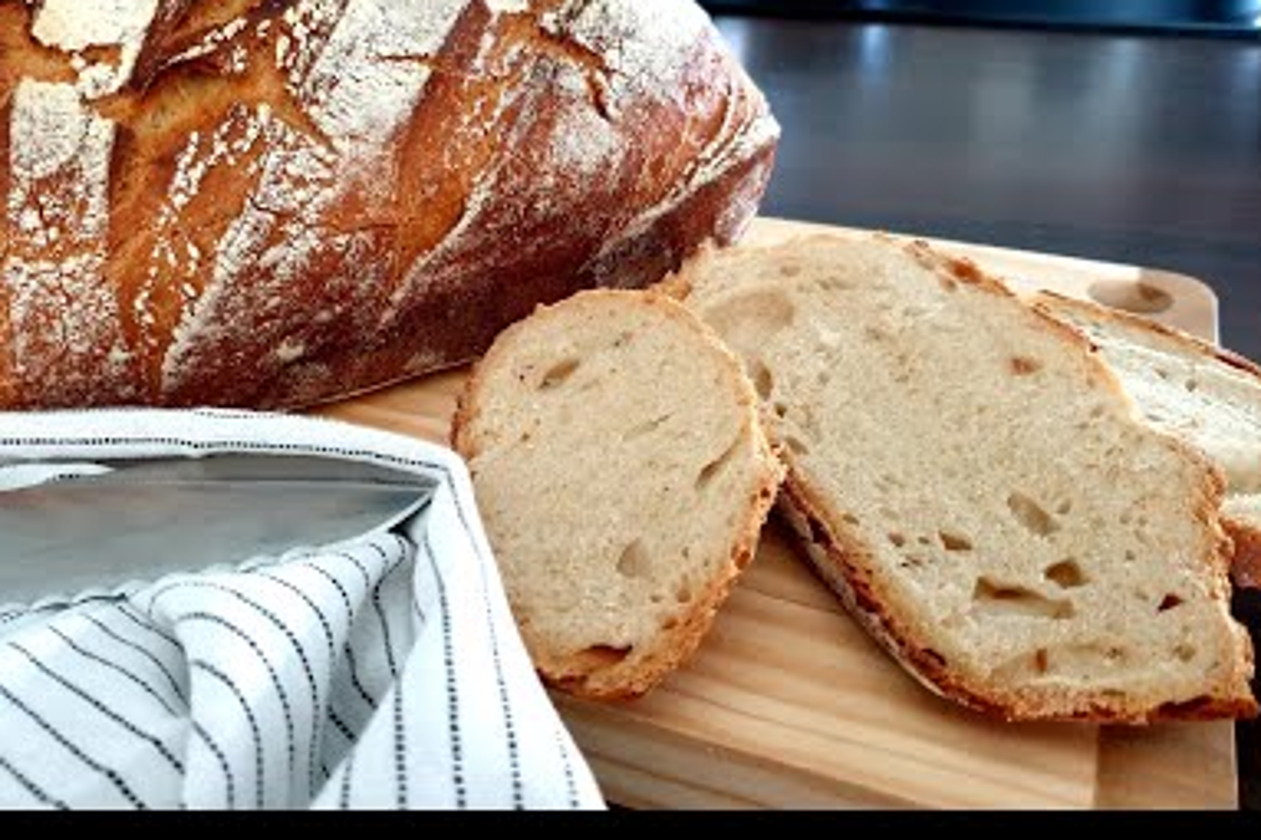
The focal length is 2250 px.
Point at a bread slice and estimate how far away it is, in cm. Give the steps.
Pixel: (979, 485)
Edges: (702, 255), (1256, 709)
Span in the image = sqrt((1256 - 702)**2 + (709 - 255)**2) = 716 px
Actual span ~ 14.0 cm
Depth = focal length * actual span / span in the image = 2250 * 14.0 / 716 = 44.0 cm
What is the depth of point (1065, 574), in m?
0.426
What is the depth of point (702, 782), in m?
0.400
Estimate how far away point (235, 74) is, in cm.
48.3
